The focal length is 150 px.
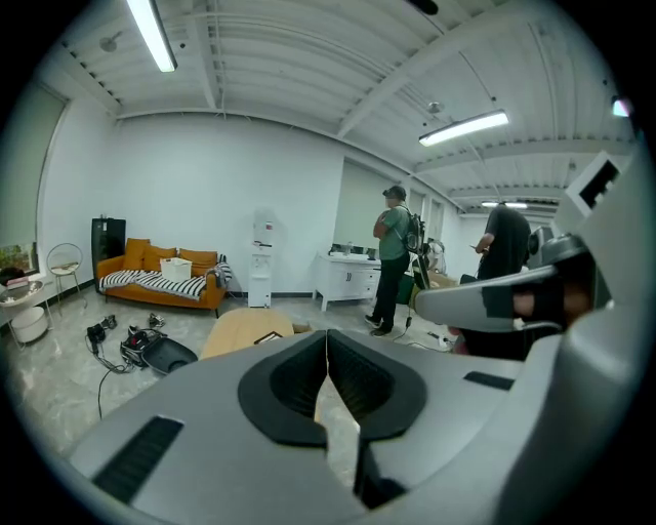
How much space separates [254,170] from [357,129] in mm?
1760

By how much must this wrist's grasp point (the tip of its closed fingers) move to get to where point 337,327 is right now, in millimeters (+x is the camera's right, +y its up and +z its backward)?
(129, -776, -1661)

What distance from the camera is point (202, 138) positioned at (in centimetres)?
144.9

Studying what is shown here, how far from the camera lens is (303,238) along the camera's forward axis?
92.29 inches

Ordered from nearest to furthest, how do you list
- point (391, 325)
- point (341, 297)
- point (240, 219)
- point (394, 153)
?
1. point (391, 325)
2. point (240, 219)
3. point (341, 297)
4. point (394, 153)

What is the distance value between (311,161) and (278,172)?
55.4cm

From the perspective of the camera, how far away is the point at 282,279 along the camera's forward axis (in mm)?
2313

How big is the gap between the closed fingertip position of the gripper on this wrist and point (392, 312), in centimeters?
184.3

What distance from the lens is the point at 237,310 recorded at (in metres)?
1.003

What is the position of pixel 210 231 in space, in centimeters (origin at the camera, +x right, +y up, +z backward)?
(-154.1, 36.9, -176.9)

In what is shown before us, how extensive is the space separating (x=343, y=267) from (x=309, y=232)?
0.767 m

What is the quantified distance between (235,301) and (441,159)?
13.896 ft

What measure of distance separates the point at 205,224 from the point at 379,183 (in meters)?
3.125

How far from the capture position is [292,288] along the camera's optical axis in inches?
94.74

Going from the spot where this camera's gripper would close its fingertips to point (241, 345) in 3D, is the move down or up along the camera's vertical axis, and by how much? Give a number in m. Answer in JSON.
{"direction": "down", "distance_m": 0.397}

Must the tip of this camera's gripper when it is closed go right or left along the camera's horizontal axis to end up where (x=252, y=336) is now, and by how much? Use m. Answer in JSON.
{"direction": "left", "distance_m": 0.423}

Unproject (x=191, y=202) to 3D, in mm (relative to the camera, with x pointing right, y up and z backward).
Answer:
(-1774, 742, -1583)

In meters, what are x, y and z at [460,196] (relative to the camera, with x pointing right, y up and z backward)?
(3.727, 1.739, -3.326)

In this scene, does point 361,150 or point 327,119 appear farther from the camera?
point 361,150

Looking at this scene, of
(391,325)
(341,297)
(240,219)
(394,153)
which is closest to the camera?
(391,325)

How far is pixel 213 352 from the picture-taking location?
0.577 metres

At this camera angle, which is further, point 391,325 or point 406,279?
point 406,279

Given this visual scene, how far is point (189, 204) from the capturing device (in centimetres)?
157.7

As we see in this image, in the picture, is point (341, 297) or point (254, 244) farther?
point (341, 297)

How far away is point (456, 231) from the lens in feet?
14.289

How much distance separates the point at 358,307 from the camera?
7.961 ft

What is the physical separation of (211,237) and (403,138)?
335.5 centimetres
